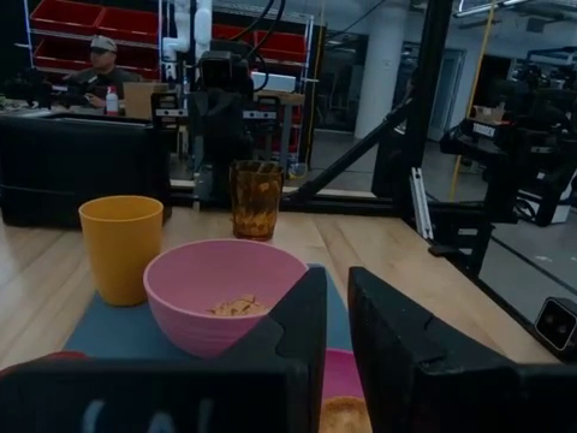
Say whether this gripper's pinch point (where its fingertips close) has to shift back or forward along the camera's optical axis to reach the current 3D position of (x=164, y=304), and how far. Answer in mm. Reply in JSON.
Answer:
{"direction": "forward", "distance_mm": 187}

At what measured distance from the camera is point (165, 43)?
2.44m

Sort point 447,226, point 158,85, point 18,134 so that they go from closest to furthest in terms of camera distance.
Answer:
point 18,134 < point 447,226 < point 158,85

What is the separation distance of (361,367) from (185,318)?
22.3cm

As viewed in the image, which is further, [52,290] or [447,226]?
[447,226]

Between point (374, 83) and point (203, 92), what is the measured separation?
15.642 ft

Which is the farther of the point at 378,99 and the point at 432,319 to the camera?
the point at 378,99

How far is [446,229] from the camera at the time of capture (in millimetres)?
840

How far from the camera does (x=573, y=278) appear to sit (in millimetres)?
2828

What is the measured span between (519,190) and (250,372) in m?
0.97

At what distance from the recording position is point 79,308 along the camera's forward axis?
1.373ft

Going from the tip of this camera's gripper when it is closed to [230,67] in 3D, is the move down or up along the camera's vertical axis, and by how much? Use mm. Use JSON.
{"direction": "up", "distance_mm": 232}

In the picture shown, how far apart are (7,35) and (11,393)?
15.920ft

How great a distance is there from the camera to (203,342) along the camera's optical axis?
0.985ft

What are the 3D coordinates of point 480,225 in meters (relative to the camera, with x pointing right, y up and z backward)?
(0.430, -0.020, -0.850)

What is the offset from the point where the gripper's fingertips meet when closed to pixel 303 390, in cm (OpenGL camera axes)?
(-1.4, -0.1, 6.3)

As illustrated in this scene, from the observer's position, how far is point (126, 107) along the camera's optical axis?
8.614 ft

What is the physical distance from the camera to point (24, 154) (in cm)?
56.8

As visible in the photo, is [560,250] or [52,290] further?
[560,250]

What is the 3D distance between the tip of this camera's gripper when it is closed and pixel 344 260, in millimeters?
492

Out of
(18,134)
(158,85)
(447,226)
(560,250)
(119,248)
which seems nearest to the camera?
(119,248)

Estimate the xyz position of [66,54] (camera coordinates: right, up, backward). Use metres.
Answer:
(-2.112, 1.542, -3.805)

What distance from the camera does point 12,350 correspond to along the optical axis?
1.150 ft

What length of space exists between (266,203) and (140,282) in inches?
9.61

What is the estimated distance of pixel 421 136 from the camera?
766 mm

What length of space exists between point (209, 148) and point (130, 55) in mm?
3729

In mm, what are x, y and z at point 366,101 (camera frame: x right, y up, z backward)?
(1001, 1476, -4976)
